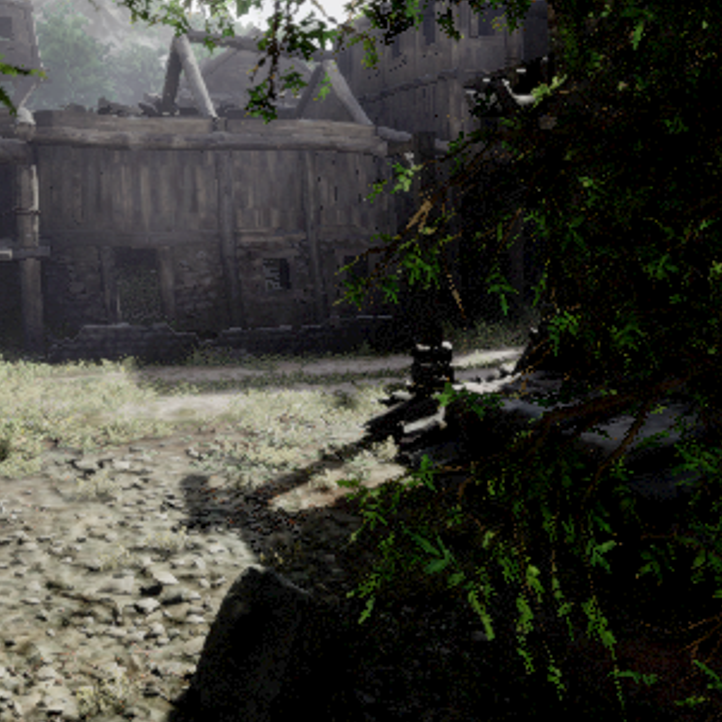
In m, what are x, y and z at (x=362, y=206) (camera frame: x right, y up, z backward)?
(0.02, 4.51, -22.02)

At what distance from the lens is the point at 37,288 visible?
17.1 meters

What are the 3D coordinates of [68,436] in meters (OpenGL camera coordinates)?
(-4.23, -1.06, -11.12)

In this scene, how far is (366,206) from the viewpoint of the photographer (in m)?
22.1

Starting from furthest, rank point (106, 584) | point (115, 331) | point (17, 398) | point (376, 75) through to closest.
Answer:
point (376, 75), point (115, 331), point (17, 398), point (106, 584)

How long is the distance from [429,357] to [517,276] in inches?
505

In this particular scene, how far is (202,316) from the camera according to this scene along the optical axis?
68.1ft

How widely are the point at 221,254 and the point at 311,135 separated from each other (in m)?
4.24

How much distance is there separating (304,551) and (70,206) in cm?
1428

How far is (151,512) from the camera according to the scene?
873 cm

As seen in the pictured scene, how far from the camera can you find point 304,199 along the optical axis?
21406 millimetres

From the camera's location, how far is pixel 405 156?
1310 cm

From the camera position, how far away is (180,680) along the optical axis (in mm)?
5815

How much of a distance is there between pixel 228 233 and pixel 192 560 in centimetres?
1428

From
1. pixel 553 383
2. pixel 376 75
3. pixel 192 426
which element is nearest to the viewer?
pixel 553 383

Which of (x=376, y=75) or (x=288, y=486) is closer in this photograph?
(x=288, y=486)

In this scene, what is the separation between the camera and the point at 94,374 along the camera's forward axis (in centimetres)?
1498

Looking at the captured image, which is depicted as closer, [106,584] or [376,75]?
[106,584]

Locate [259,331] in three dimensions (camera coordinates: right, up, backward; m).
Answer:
(-2.39, 0.74, -17.96)

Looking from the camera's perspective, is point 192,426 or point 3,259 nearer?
point 192,426

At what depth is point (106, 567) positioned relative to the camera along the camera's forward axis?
7384 millimetres

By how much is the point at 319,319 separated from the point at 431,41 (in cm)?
1001

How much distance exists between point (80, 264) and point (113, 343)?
12.9 ft
